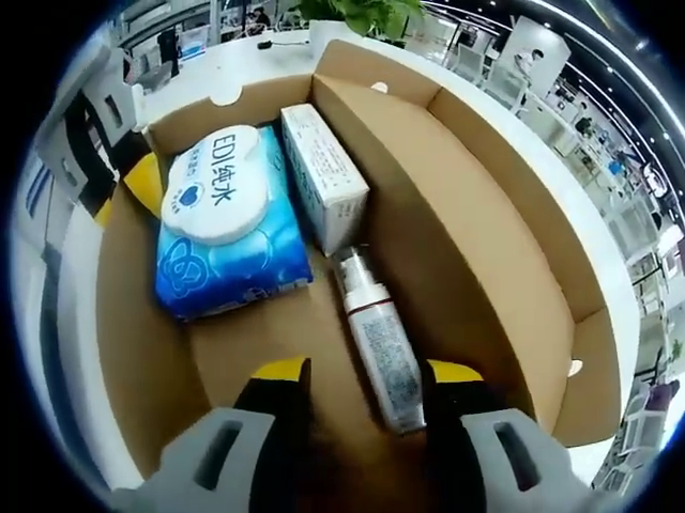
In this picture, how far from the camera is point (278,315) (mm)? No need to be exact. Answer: Roughly 142 mm.
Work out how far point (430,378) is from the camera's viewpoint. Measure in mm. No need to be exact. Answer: Point (430,378) sits about 81 mm away.
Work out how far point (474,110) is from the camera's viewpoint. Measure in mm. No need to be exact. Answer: About 179 mm from the camera.
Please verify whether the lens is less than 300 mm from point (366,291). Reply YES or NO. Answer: YES
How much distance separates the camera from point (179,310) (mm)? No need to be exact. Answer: Roughly 99 mm from the viewpoint.
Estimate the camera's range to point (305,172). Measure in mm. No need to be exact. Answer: The camera is 129 mm from point (305,172).
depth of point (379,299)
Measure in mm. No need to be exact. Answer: 126 mm, roughly.
